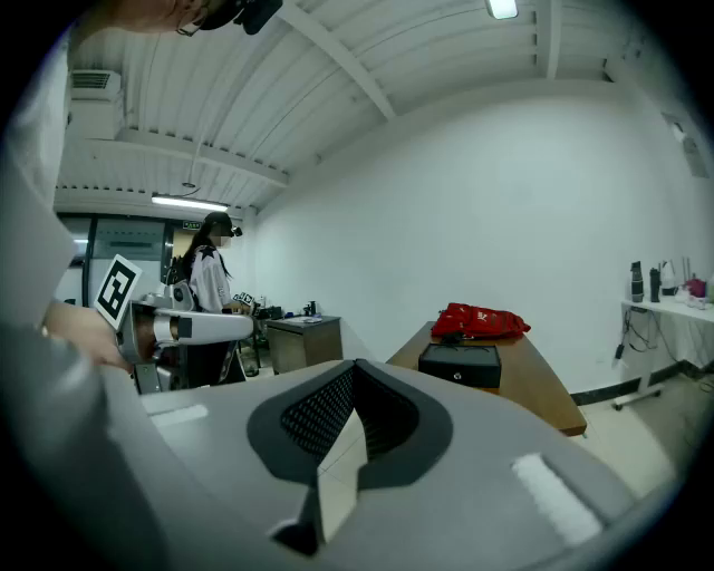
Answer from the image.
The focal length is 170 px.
Q: Camera-to-point (339, 349) range (cm)? Just the number.
A: 171
Q: how far away is point (281, 357) from point (248, 243)
Give it in cm. Just the number.
A: 261
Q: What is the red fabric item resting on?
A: the brown wooden table
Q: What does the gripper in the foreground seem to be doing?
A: holding a thin, pale, flat object
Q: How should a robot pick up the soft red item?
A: Pinch a fold of the fabric firmly and lift it slowly so it doesn't snag on anything nearby.
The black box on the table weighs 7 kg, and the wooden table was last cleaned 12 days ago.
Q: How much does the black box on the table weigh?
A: 7 kg
